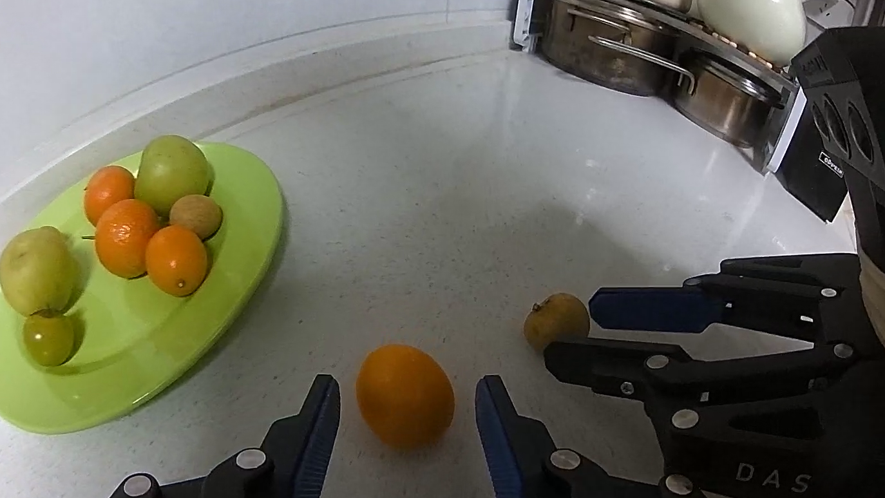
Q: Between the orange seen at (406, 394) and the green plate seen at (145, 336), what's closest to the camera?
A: The orange is the nearer one.
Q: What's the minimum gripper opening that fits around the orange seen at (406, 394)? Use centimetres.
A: It's about 3.1 centimetres across.
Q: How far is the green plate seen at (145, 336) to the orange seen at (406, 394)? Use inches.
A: ~5.0 inches
